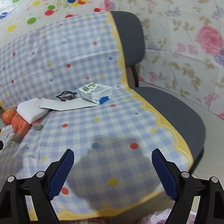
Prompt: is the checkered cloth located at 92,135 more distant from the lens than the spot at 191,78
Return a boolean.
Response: false

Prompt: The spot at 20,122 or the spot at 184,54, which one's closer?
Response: the spot at 20,122

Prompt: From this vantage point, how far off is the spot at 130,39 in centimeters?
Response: 38.9 cm

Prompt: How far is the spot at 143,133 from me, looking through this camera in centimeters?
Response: 22.7 cm

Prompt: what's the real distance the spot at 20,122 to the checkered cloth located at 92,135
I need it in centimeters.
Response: 23.0 cm

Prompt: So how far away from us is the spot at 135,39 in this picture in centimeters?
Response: 39.1 cm

